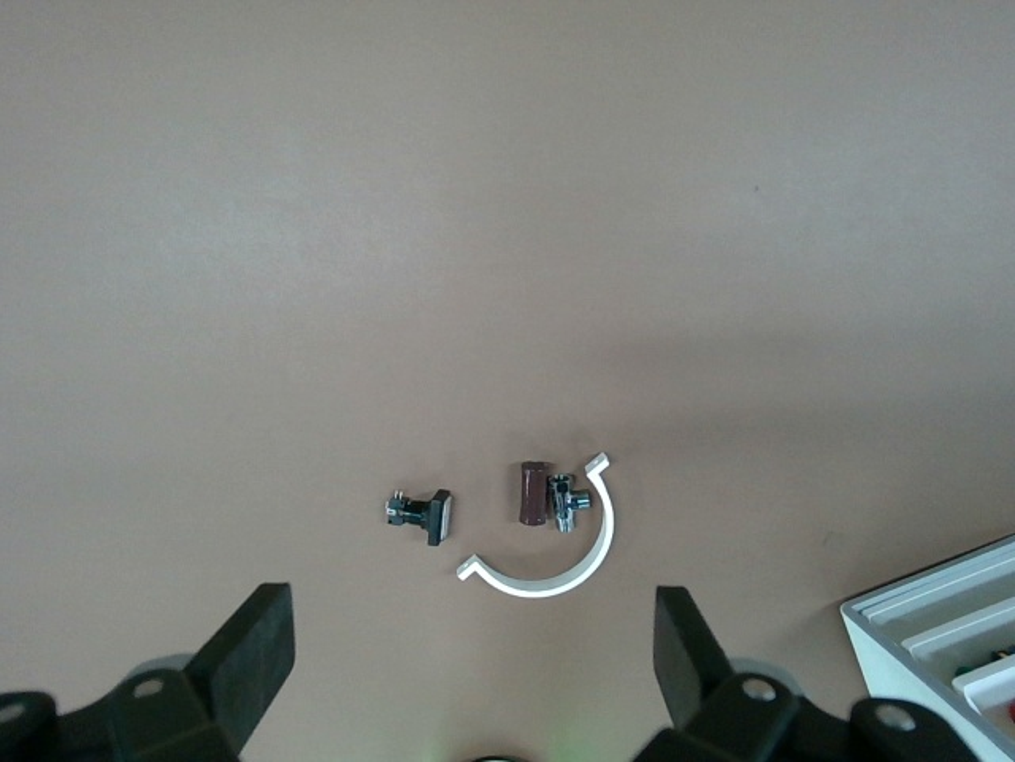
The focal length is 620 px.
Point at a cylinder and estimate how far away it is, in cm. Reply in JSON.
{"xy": [533, 469], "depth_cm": 62.3}
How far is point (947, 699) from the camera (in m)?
0.519
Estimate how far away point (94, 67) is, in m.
0.561
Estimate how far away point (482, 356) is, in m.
0.621
